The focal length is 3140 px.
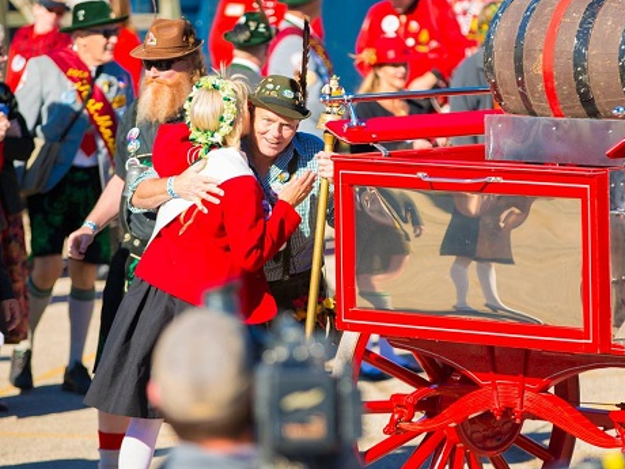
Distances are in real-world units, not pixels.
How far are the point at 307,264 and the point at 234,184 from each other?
1366 mm

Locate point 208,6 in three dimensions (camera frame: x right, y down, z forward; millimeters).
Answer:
(-971, -2132, 29384)

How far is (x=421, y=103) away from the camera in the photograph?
20.7 m

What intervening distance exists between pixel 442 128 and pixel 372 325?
1.24m

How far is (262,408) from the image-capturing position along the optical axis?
469 centimetres

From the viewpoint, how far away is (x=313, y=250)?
11459 millimetres

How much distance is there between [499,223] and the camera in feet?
32.2

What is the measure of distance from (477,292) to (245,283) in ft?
3.03

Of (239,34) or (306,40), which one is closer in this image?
(306,40)

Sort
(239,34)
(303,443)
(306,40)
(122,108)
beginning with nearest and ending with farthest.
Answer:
(303,443) → (306,40) → (239,34) → (122,108)

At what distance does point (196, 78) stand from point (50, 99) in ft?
15.0

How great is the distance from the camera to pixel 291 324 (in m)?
5.12

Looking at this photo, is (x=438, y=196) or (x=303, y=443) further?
(x=438, y=196)

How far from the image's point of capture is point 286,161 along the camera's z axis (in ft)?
37.1

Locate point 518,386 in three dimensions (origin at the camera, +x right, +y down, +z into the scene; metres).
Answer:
(0.67, 0.50, 10.30)

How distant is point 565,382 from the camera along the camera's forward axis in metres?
12.0

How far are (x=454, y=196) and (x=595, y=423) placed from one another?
0.90 metres

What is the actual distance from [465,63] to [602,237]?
37.5 ft

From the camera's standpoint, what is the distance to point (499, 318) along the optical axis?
9.87m

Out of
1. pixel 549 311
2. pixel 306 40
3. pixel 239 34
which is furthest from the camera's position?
pixel 239 34

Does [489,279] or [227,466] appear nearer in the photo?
[227,466]

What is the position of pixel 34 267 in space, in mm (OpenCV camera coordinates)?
(-1496, 176, 16937)

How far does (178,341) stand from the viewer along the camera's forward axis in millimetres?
4926
